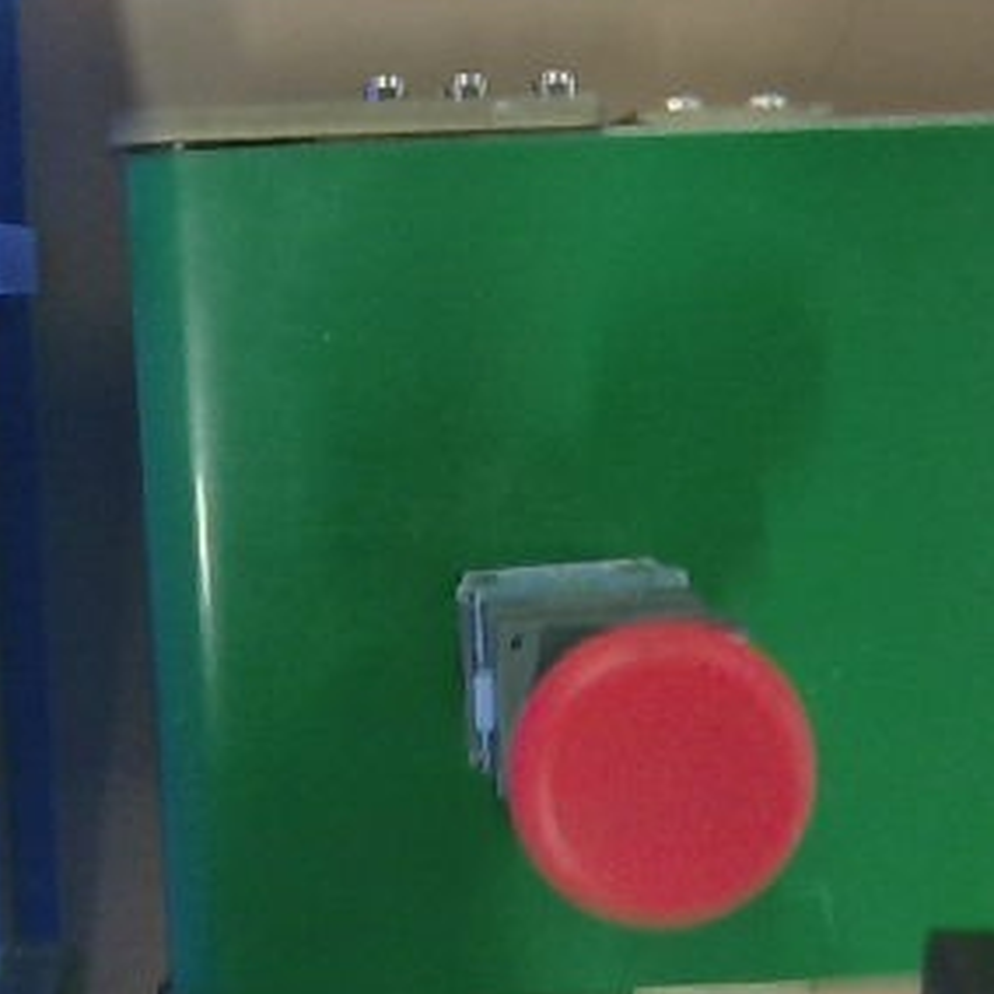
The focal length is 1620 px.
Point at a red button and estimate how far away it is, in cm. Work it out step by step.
Location: (663, 750)
Edge pixels: (663, 621), (663, 925)
Span in the image = 925 − 621 = 304 px
Actual span ≈ 3.9 cm
Distance from the camera = focal length × actual span / span in the image = 1620 × 3.9 / 304 = 20.8 cm
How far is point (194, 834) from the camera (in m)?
0.273
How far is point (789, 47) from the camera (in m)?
0.336
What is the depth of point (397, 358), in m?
0.267
